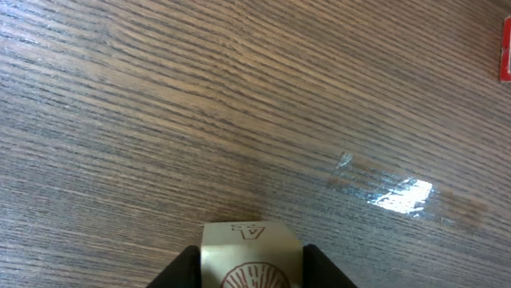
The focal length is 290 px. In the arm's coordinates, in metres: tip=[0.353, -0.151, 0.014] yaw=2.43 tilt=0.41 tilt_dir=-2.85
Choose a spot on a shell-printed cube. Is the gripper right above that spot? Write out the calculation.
Shell-printed cube: at (246, 256)
Where the gripper would land: (251, 260)
Error right in the picture ≈ -0.003 m
Error up in the picture ≈ 0.007 m
Picture right, in the arm's axes = (cos(yaw), sin(yaw)) = (cos(2.43), sin(2.43)) = (-0.757, 0.653)
Picture up, in the arm's axes = (-sin(yaw), cos(yaw)) = (-0.653, -0.757)
Move = error right * picture right + error up * picture up = -0.003 * (-0.757, 0.653) + 0.007 * (-0.653, -0.757) = (-0.002, -0.007) m
New position = tip + move = (0.353, -0.151) + (-0.002, -0.007) = (0.351, -0.158) m
Distance to move = sqrt((-0.002)^2 + (-0.007)^2) = 0.007 m
Lined up (within 0.02 m)? 0.007 < 0.02, so yes
